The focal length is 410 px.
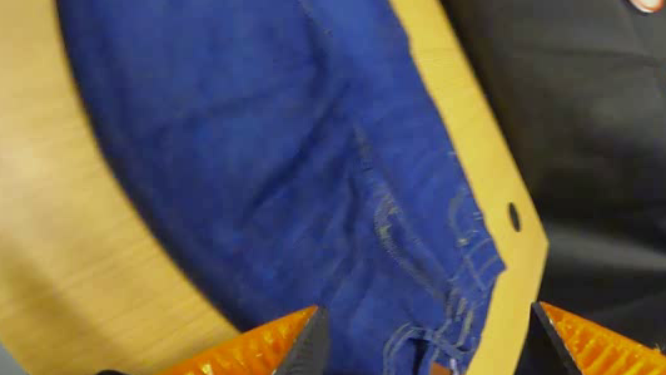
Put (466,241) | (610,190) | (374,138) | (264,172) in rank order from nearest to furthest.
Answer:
(264,172) < (374,138) < (466,241) < (610,190)

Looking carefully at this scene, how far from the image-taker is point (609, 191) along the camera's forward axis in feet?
2.233

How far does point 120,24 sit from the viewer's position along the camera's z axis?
18.7 centimetres

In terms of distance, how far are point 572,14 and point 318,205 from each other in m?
0.614

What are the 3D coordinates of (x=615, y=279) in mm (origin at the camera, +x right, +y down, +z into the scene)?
(655, 281, 768)

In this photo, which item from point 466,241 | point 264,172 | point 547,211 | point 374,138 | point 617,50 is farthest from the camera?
point 547,211

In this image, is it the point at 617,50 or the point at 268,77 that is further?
the point at 617,50

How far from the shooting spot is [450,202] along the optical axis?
17.47 inches

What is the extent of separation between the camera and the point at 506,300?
502 millimetres

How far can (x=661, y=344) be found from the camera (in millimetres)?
600

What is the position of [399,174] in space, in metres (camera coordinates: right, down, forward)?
(0.063, -0.013, 0.373)

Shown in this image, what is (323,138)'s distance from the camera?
0.995ft

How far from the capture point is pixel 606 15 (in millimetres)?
513

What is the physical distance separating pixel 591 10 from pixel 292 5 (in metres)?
0.555

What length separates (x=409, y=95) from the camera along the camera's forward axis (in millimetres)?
451

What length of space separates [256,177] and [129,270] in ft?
0.345

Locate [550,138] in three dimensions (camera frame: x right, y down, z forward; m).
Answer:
(0.423, -0.103, 0.695)

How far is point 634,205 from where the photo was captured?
2.200 feet

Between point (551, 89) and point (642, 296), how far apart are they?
62.8 centimetres

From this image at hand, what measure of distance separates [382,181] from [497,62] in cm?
50.5

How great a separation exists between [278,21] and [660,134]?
0.711 m

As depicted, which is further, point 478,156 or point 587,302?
point 587,302

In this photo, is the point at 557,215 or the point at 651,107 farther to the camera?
the point at 557,215
